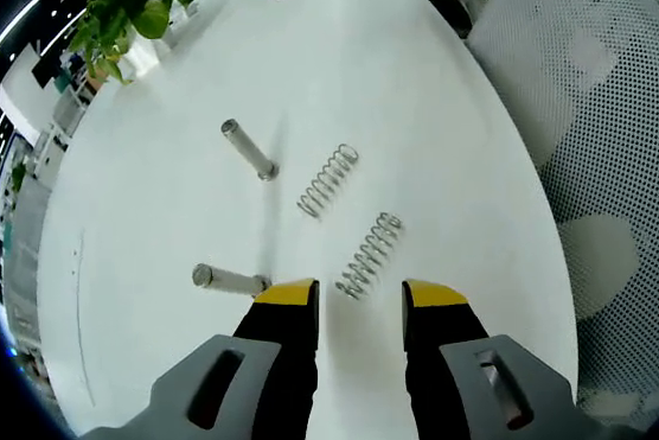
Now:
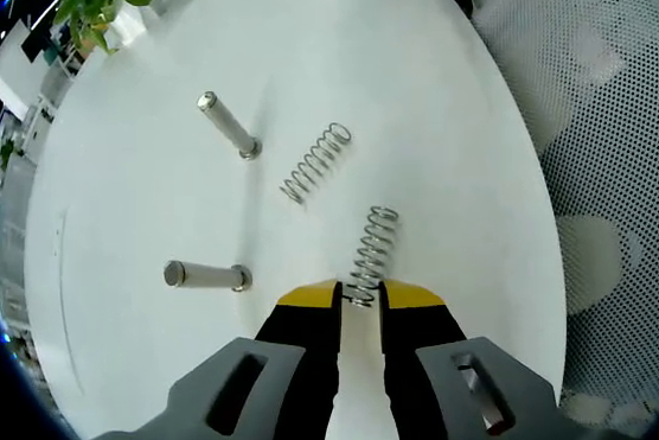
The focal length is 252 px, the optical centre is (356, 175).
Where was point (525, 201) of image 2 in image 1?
[523, 202]
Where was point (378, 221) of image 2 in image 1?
[384, 225]
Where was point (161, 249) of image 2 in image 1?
[184, 264]
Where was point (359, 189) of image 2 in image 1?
[368, 202]
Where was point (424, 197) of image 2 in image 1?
[427, 206]
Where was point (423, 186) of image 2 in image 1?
[426, 196]
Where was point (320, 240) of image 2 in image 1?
[334, 249]
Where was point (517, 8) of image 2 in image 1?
[504, 23]
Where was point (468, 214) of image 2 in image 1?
[469, 218]
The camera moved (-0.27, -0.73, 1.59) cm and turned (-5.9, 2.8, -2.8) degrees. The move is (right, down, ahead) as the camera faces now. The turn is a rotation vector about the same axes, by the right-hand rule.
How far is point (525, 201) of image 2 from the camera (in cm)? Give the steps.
Match in image 1: (523, 202)
Lens distortion: too large to triangulate
Depth by eye ≈ 13.1 cm
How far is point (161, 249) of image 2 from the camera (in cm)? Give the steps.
Match in image 1: (184, 264)
Lens distortion: too large to triangulate
Depth by eye ≈ 14.0 cm
